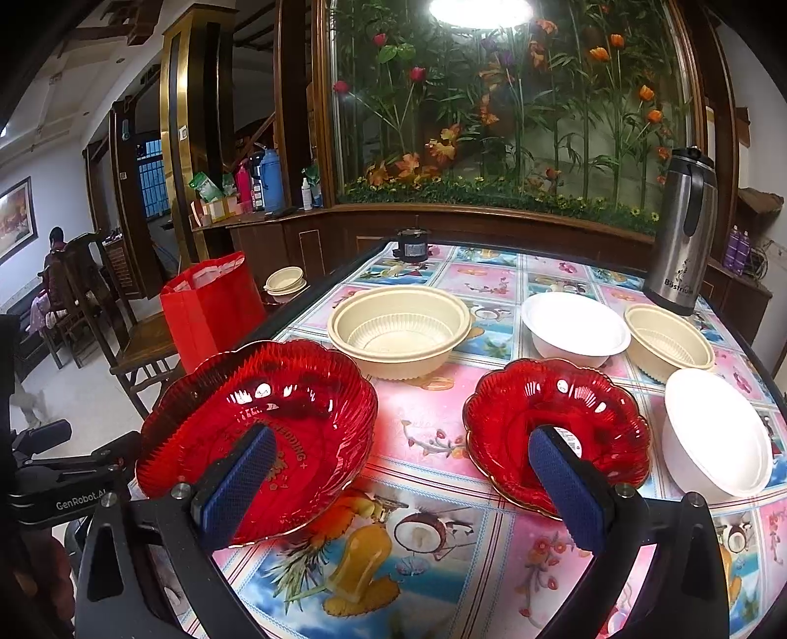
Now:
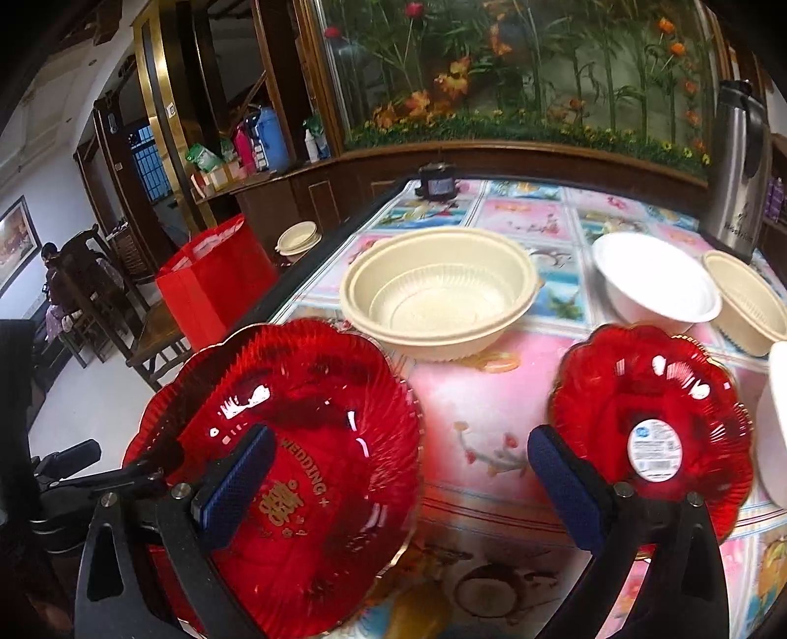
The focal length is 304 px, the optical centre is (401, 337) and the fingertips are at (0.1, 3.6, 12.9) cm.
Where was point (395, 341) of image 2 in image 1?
[364, 358]
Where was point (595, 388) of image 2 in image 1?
[507, 402]
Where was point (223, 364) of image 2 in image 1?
[232, 368]
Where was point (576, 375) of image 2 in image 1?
[491, 392]
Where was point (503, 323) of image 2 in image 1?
[440, 351]
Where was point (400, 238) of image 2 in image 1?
[375, 290]
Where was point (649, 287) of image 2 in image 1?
[565, 333]
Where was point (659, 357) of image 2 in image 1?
[563, 381]
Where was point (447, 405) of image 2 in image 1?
[397, 409]
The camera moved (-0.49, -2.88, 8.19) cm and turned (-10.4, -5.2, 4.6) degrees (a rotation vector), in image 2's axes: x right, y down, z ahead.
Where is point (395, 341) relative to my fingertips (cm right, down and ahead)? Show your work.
In image 1: (364, 358)
Lens distortion: small
Corrected for the turn = (364, 358) rotated by (10.4, 5.2, -4.6) degrees = (391, 304)
Disparity in y = 304 - 341 = -37 px
Pixels from centre = 304 - 337 = -33 px
Depth = (focal length × move down - pixels from centre × move ahead) / disparity = (304 × (-2.88) - (-33) × 8.19) / (-37) = (-875.52 - (-270.27)) / (-37) = -605.25 / (-37) = 16.4 cm
Right of the camera = (x - centre x) × depth / focal length = (395 - 401) × 16.4 / 304 = -0.3 cm
Down from the camera = (y - centre y) × depth / focal length = (341 - 337) × 16.4 / 304 = 0.2 cm
Offset = (right, down, depth) - fingertips = (-0.3, 0.2, 16.4) - (0.1, 3.6, 12.9) = (-0.4, -3.4, 3.5) cm
Between the fingers? no
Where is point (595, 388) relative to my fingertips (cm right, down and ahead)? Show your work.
In image 1: (507, 402)
Lens distortion: too large to triangulate
Estimated depth ≈ 15.8 cm
Right of the camera ≈ 12.0 cm
Down from the camera ≈ 3.1 cm
Offset = (right, down, depth) - fingertips = (12.0, 3.1, 15.8) - (0.1, 3.6, 12.9) = (11.9, -0.5, 2.9) cm
Between the fingers? no
